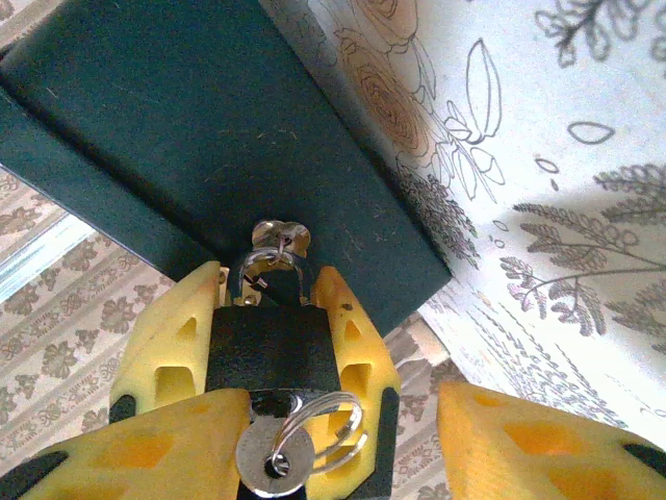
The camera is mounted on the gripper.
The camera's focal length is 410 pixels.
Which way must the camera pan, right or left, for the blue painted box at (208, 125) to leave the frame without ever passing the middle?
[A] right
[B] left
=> A
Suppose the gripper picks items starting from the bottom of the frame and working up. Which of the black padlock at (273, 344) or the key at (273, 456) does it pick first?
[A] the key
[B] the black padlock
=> A
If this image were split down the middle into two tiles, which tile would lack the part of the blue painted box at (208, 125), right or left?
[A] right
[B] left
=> A
